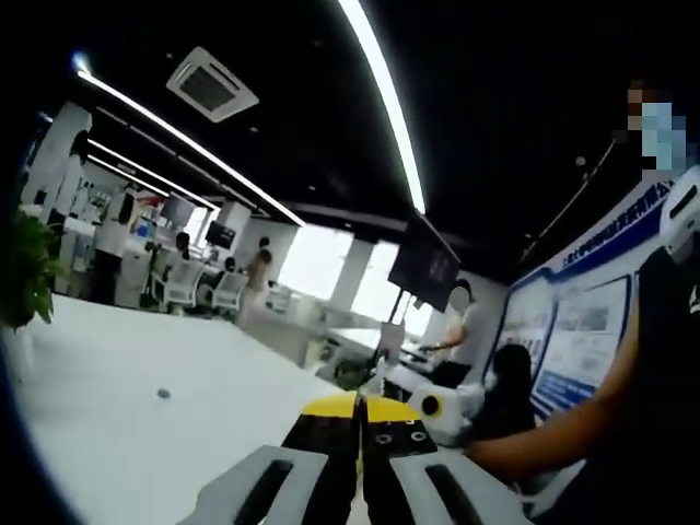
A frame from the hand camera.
The distance from the camera to the spot at <370, 136> exceeds that to the spot at <447, 137> by 0.4 meters.
Looking at the spot at <260, 350> and the spot at <333, 184>, the one further back is the spot at <333, 184>.
The scene depth at the spot at <552, 361> is 1.6 meters.
